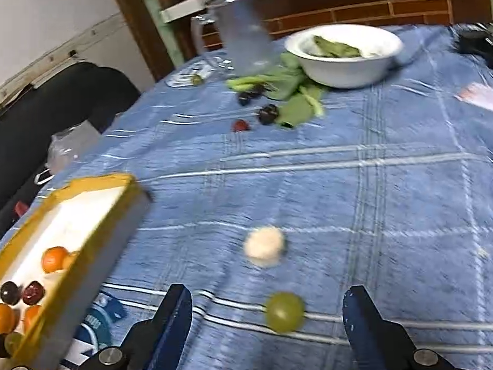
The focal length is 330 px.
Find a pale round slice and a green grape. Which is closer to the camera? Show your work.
Pale round slice: at (265, 246), depth ≈ 23.2 cm
Green grape: at (285, 312), depth ≈ 18.6 cm
Comparison: 18.6 < 23.2
Answer: green grape
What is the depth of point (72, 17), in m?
1.230
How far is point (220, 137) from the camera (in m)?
0.376
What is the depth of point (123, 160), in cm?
43.9
